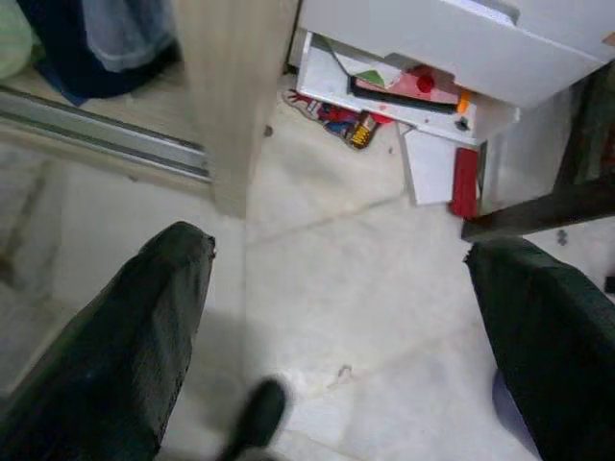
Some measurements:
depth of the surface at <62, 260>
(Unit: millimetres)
Depth: 627 millimetres.
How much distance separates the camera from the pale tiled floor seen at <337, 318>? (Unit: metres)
Roughly 0.706 metres from the viewpoint.
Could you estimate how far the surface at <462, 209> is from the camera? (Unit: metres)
I'd say 0.759 metres.
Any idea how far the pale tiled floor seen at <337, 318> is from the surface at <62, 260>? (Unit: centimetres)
Roughly 47.5 centimetres in a straight line.
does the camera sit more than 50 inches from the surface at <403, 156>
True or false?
False
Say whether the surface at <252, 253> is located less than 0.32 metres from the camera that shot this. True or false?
False
